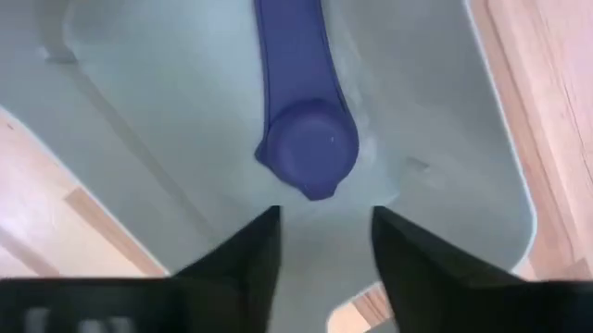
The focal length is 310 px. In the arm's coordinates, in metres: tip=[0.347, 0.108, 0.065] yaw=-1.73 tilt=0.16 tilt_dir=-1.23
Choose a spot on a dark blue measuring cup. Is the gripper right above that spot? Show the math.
Dark blue measuring cup: at (308, 152)
Where the gripper would land: (306, 175)
Offset right in the image ≈ 0.001 m
Offset up in the image ≈ 0.012 m
Image right, in the arm's axes = (cos(yaw), sin(yaw)) = (cos(-1.73), sin(-1.73)) = (-0.159, -0.987)
Image up, in the arm's axes = (-sin(yaw), cos(yaw)) = (0.987, -0.159)
Move = offset right * image right + offset up * image up = 0.001 * (-0.159, -0.987) + 0.012 * (0.987, -0.159) = (0.012, -0.003) m
Goal = tip + move = (0.347, 0.108) + (0.012, -0.003) = (0.359, 0.105) m
Length of the move = sqrt(0.012^2 + (-0.003)^2) = 0.012 m
Lined up (within 0.02 m)? 0.012 < 0.02, so yes
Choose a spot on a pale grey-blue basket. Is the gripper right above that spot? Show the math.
Pale grey-blue basket: at (167, 110)
Where the gripper would land: (306, 175)
Offset right in the image ≈ -0.070 m
Offset up in the image ≈ 0.033 m
Image right, in the arm's axes = (cos(yaw), sin(yaw)) = (cos(-1.73), sin(-1.73)) = (-0.159, -0.987)
Image up, in the arm's axes = (-sin(yaw), cos(yaw)) = (0.987, -0.159)
Move = offset right * image right + offset up * image up = -0.070 * (-0.159, -0.987) + 0.033 * (0.987, -0.159) = (0.044, 0.064) m
Goal = tip + move = (0.347, 0.108) + (0.044, 0.064) = (0.391, 0.172) m
Length of the move = sqrt(0.044^2 + 0.064^2) = 0.078 m
Lined up (within 0.02 m)? 0.078 >= 0.02, so no
